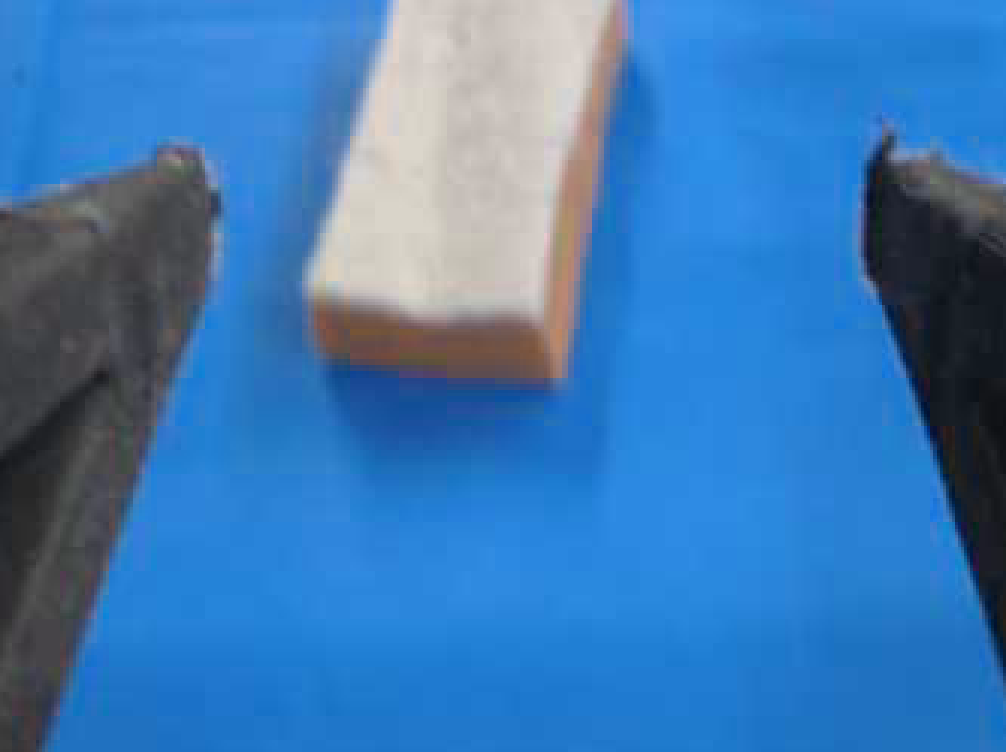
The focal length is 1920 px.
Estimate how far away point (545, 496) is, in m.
0.42
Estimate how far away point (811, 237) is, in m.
0.45
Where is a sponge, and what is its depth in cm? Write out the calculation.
Position in the image: (445, 264)
Edge pixels: (352, 140), (596, 183)
Size in the image = √((596 − 352)² + (183 − 140)²) = 248 px
Real size ≈ 5.9 cm
Depth = focal length × real size / size in the image = 1920 × 5.9 / 248 = 45.7 cm
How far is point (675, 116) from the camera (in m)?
0.48
